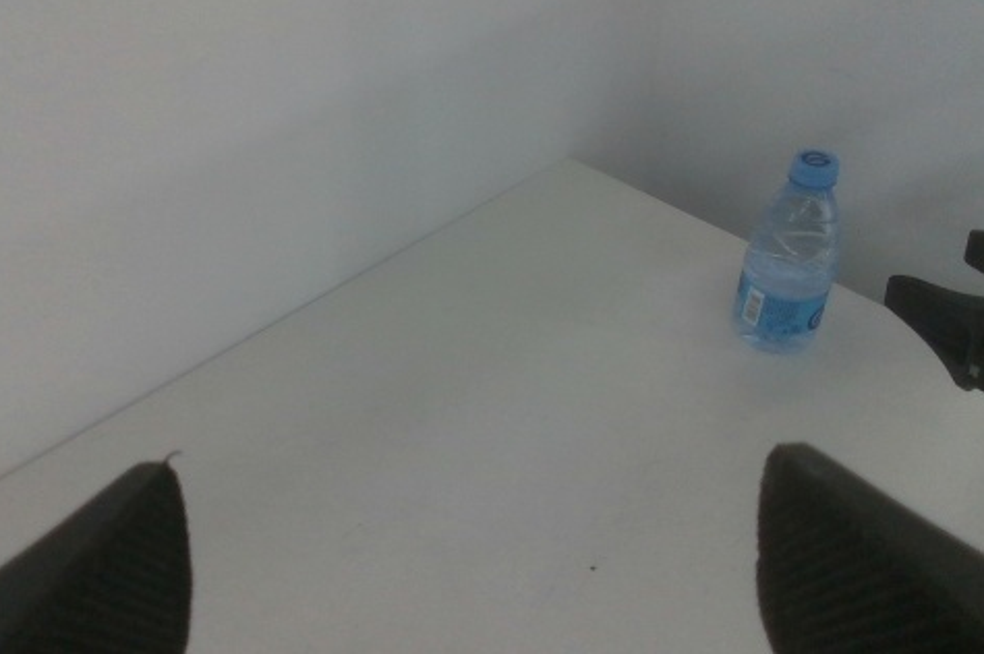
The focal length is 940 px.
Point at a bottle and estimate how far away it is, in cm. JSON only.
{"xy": [788, 272], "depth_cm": 66.4}
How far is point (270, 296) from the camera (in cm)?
72.5
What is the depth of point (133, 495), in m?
0.11
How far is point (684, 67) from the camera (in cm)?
96.3
